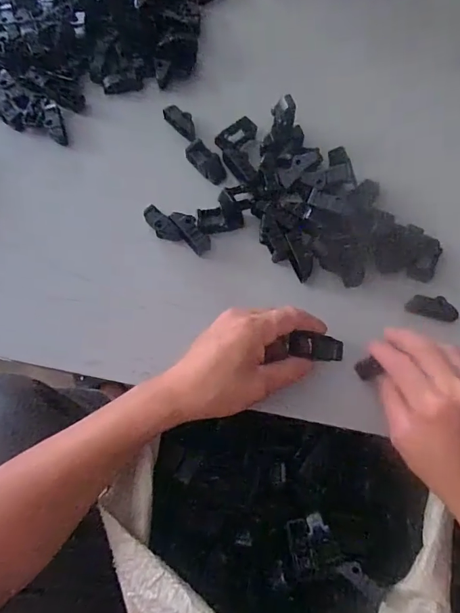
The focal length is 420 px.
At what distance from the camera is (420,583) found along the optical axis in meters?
0.37

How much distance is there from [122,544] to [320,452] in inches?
7.72

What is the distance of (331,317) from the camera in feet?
1.38

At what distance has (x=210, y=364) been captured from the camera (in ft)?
1.09

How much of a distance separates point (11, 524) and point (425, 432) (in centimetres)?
33.0

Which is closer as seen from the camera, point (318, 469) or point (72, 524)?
point (72, 524)

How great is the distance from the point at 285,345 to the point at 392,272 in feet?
0.47

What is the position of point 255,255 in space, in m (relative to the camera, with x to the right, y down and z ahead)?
(0.026, -0.053, 0.439)

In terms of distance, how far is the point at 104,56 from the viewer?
0.48 metres

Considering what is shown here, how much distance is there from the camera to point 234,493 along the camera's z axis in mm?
409

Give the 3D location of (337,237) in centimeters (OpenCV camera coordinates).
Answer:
(10.6, -6.8, 41.6)

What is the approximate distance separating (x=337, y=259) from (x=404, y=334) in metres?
0.10

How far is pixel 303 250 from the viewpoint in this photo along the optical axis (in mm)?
425

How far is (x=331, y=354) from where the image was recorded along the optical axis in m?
0.39

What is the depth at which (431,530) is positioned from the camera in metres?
0.38

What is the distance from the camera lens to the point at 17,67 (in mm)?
480

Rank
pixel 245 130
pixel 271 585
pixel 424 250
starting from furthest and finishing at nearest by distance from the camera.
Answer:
pixel 245 130
pixel 424 250
pixel 271 585

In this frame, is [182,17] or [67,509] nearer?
[67,509]

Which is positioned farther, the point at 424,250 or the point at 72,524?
the point at 424,250

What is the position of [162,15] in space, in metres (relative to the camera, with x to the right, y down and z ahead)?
(-0.079, -0.337, 0.490)

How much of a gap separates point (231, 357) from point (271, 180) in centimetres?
21.0

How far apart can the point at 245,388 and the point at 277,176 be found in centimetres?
22.9

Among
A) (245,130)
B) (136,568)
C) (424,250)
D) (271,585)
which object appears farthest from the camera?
(245,130)
